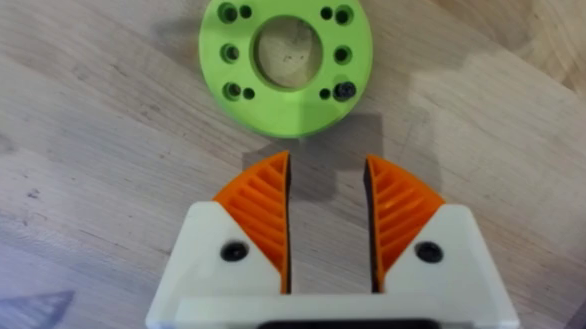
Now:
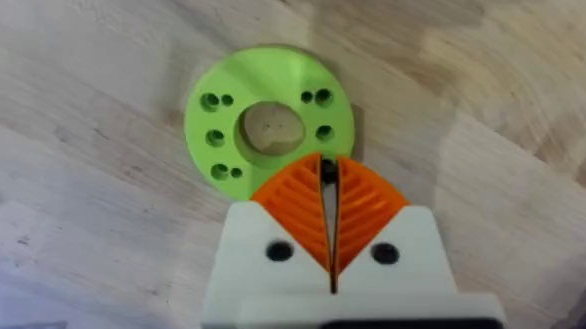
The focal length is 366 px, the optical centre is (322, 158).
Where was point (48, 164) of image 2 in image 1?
[63, 105]
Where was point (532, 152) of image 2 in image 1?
[560, 80]
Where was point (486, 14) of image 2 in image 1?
out of view
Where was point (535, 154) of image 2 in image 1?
[563, 82]
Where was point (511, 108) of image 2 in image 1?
[535, 32]
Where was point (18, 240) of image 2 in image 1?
[27, 194]
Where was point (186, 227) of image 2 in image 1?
[204, 174]
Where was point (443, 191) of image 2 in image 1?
[470, 126]
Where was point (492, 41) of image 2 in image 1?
out of view
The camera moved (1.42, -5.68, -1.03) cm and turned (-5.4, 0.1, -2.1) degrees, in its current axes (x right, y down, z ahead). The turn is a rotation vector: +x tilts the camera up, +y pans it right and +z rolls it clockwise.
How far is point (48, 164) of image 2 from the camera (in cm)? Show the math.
Same point in image 1: (63, 105)
Lens distortion: small
With the camera's turn undone = (63, 105) rotated by (5.4, -0.1, 2.1) degrees = (60, 59)
Disparity in y = 59 - 164 = -105 px
Pixels from centre = 59 - 158 = -99 px
Depth = (focal length · move down - pixels from centre · move ahead) / disparity = (366 · (-5.68) - (-99) · (-1.03)) / (-105) = (-2078.88 - 101.97) / (-105) = -2180.85 / (-105) = 20.8 cm
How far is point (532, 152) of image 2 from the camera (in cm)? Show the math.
Same point in image 1: (560, 80)
Lens distortion: small
With the camera's turn undone = (560, 80) rotated by (5.4, -0.1, 2.1) degrees = (568, 52)
Disparity in y = 52 - 152 = -100 px
Pixels from centre = 52 - 158 = -106 px
Depth = (focal length · move down - pixels from centre · move ahead) / disparity = (366 · (-5.68) - (-106) · (-1.03)) / (-100) = (-2078.88 - 109.18) / (-100) = -2188.06 / (-100) = 21.9 cm
